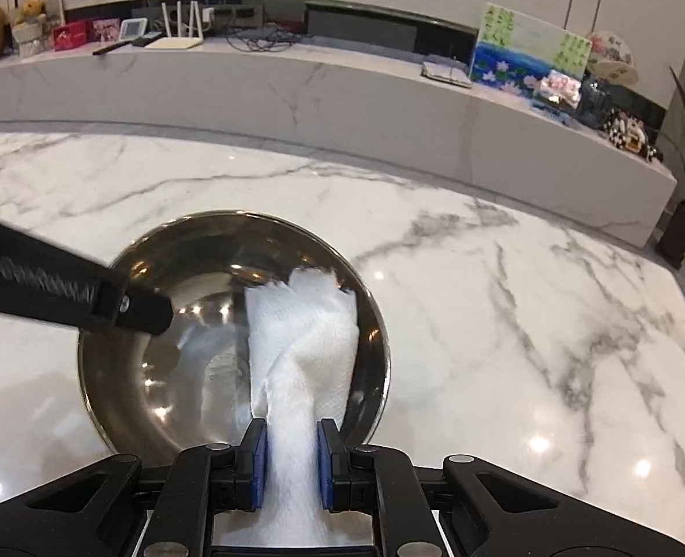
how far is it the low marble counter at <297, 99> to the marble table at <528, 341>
It comes to 1.21 metres.
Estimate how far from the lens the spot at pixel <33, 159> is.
That's 0.42 metres.
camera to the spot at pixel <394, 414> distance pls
0.24 metres, roughly.
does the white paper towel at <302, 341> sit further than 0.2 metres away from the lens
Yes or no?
no
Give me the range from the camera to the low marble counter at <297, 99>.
It's roughly 1.30 metres from the lens.
